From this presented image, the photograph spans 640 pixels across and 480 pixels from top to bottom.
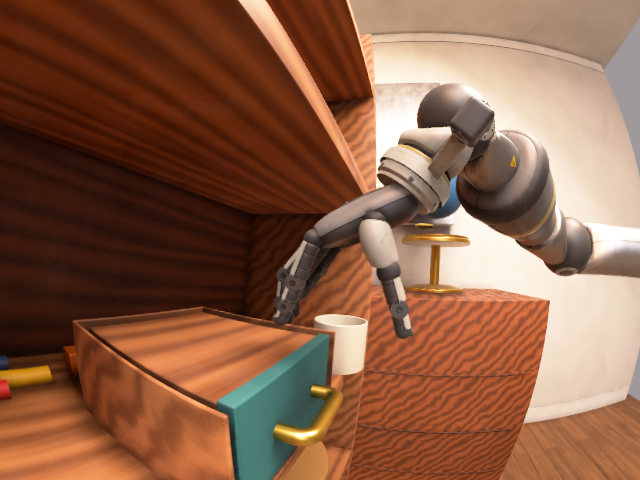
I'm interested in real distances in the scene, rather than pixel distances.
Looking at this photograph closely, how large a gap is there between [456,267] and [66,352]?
1654mm

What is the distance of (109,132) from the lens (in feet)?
0.833

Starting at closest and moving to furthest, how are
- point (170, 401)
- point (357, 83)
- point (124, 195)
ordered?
point (170, 401) < point (124, 195) < point (357, 83)

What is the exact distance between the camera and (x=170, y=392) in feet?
0.387

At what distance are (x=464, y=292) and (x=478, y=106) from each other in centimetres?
119.0

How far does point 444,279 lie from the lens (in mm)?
1409

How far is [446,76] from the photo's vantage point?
151.0cm

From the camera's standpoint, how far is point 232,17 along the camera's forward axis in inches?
4.70

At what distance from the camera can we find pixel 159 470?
0.393 ft

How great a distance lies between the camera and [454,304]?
781 mm

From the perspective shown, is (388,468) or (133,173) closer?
(133,173)

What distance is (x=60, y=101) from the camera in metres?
0.158

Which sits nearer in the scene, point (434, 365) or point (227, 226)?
point (227, 226)

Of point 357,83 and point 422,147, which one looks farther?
point 357,83

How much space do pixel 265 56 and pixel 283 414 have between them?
0.927ft

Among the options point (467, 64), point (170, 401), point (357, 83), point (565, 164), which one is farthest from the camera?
point (467, 64)

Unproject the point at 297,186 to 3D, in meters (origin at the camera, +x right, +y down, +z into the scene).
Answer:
(-0.045, -0.107, 0.513)

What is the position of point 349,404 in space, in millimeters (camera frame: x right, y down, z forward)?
(89, 498, 679)

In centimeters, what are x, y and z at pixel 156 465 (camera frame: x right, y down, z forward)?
(-12.9, 17.8, 12.1)

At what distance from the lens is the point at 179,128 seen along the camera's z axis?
0.889 feet

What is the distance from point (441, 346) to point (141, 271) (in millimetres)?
900

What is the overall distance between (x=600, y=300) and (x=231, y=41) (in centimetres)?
223.3

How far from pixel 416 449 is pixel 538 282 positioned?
121.6 cm
